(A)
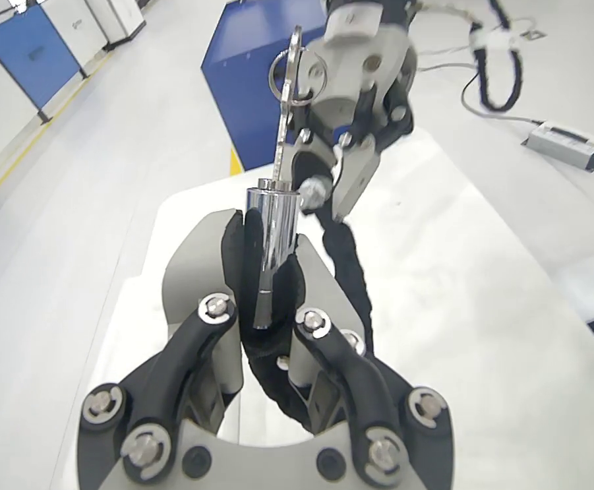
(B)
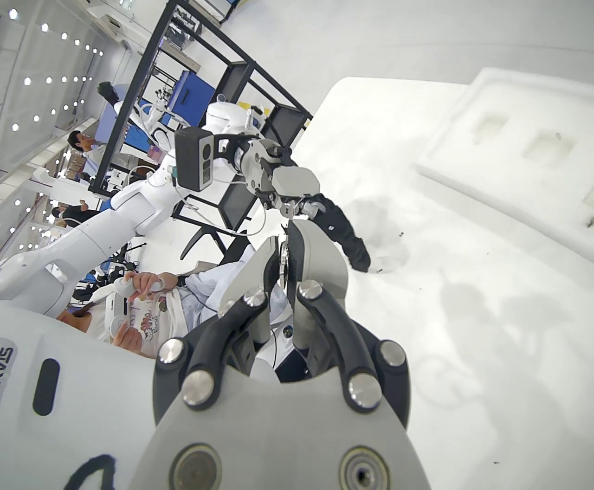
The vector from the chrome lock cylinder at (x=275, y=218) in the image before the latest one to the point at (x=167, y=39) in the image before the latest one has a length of 5.597 meters.
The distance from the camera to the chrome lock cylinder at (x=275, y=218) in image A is 0.113 meters.
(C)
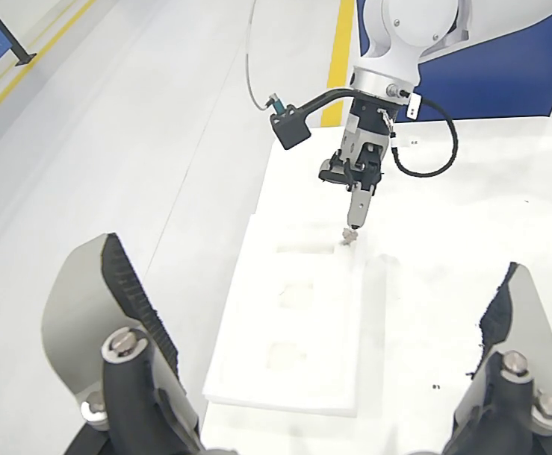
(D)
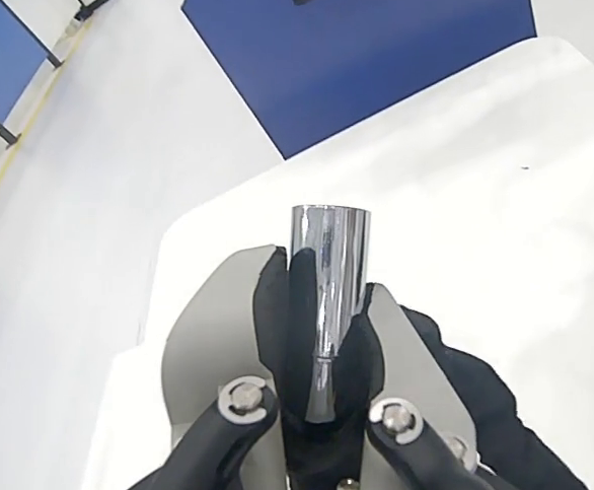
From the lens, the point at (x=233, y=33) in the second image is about 4.159 meters away.
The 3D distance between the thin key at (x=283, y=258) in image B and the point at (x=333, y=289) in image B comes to 0.032 meters.
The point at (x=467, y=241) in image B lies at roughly 0.349 meters from the camera.
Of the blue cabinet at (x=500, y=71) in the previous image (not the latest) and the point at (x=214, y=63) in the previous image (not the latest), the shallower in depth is the blue cabinet at (x=500, y=71) in the previous image (not the latest).
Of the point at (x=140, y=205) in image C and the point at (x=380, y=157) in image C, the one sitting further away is the point at (x=140, y=205) in image C.
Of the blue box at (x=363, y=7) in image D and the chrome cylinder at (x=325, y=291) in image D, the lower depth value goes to the chrome cylinder.
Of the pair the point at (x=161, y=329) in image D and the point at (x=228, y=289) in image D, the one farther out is the point at (x=161, y=329) in image D.
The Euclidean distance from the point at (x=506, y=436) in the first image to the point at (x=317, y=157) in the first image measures 0.320 meters.
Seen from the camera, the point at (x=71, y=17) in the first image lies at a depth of 4.170 meters.
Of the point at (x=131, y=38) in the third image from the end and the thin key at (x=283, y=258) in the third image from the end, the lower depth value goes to the thin key at (x=283, y=258) in the third image from the end.
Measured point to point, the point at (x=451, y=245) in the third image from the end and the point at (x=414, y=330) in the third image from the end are 0.159 meters apart.
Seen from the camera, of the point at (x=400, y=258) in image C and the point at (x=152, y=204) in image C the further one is the point at (x=152, y=204) in image C.
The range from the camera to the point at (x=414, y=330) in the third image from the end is 0.367 meters.
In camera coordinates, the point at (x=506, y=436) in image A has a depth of 0.308 meters.
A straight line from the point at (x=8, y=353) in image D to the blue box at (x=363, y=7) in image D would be 2.054 meters long.
